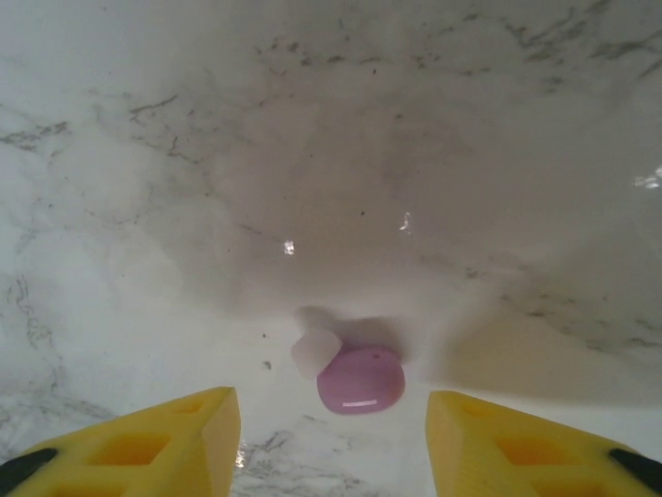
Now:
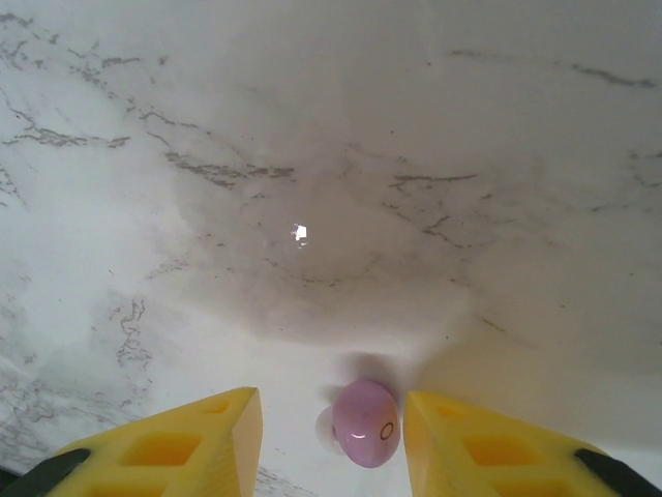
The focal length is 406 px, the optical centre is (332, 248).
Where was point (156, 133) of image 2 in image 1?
out of view
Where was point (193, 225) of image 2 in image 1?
[25, 191]
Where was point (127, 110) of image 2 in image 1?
out of view
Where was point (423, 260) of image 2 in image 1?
[179, 180]
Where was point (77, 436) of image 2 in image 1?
[34, 435]
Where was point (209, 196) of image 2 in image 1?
[24, 162]
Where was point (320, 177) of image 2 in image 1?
[84, 125]
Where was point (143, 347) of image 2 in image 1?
[41, 323]
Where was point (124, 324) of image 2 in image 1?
[20, 304]
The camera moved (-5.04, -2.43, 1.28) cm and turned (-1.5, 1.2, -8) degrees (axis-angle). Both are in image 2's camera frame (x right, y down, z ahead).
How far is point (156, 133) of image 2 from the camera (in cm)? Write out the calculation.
Same point in image 1: out of view, so can't triangulate
Depth ≈ 8.3 cm
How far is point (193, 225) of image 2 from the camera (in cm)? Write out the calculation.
Same point in image 1: (25, 191)
Lens distortion: small
With the camera's turn undone = (25, 191) rotated by (1.5, -1.2, 8) degrees = (22, 135)
Shift in x = 22 - 193 = -171 px
Pixels from centre = 22 - 332 = -310 px
Depth = (focal length × move right - pixels from centre × move ahead) / shift = (406 × (-5.04) - (-310) × 1.28) / (-171) = (-2046.24 - (-396.8)) / (-171) = -1649.44 / (-171) = 9.6 cm
